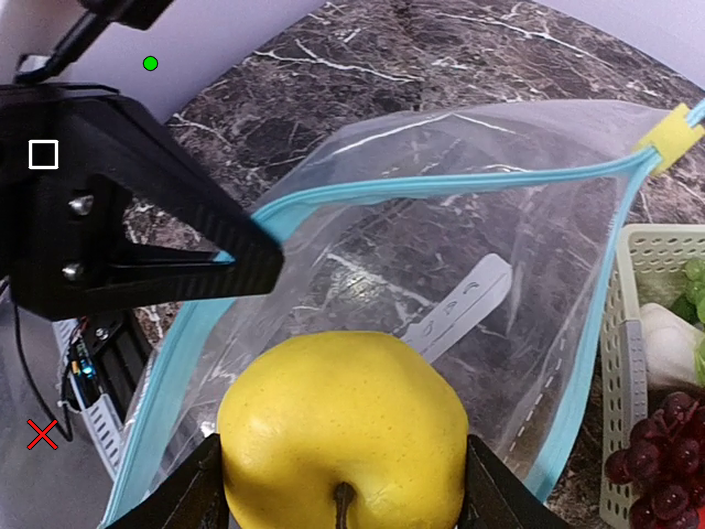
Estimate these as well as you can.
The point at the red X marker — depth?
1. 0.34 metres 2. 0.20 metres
1. 0.34 metres

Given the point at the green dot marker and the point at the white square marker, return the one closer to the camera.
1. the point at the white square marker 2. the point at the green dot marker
1. the point at the white square marker

